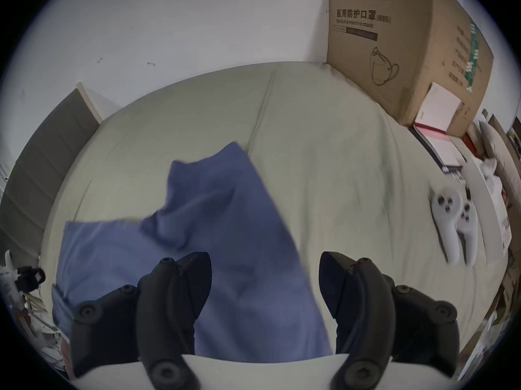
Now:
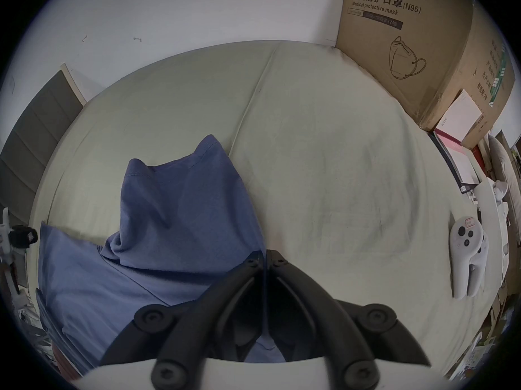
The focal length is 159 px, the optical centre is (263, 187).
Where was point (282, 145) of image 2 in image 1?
[284, 146]
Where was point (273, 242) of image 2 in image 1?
[282, 203]
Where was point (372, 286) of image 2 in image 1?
[357, 234]
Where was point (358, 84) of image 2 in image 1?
[344, 95]
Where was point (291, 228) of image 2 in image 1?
[293, 194]
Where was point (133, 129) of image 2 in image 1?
[166, 140]
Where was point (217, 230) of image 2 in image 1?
[244, 198]
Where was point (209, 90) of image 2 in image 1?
[226, 109]
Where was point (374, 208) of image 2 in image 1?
[352, 182]
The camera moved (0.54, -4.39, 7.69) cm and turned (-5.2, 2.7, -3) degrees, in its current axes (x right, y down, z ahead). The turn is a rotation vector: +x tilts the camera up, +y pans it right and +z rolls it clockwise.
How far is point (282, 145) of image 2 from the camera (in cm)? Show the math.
In image 1: (284, 146)
Lens distortion: small
With the camera's turn undone = (284, 146) rotated by (5.2, -2.7, 3) degrees = (279, 131)
Disparity in y = 131 − 145 = -14 px
Pixels from centre = 131 − 187 = -56 px
Depth = (focal length × move down − pixels from centre × move ahead) / disparity = (159 × (-4.39) − (-56) × 7.69) / (-14) = (-698.01 − (-430.64)) / (-14) = -267.37 / (-14) = 19.1 cm
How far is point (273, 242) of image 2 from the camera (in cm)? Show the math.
In image 1: (282, 203)
Lens distortion: small
With the camera's turn undone = (282, 203) rotated by (5.2, -2.7, 3) degrees = (274, 189)
Disparity in y = 189 − 242 = -53 px
Pixels from centre = 189 − 187 = 2 px
Depth = (focal length × move down − pixels from centre × move ahead) / disparity = (159 × (-4.39) − 2 × 7.69) / (-53) = (-698.01 − 15.38) / (-53) = -713.39 / (-53) = 13.5 cm
